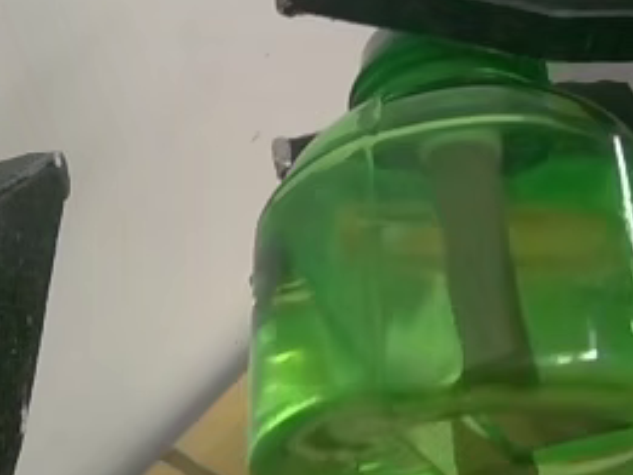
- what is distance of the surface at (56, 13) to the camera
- 24.0 centimeters
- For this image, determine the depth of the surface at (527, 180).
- 9.1 centimeters
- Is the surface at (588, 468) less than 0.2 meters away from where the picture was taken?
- Yes
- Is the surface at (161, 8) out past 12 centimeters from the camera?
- Yes
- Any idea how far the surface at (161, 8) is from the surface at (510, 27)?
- 20.2 centimeters
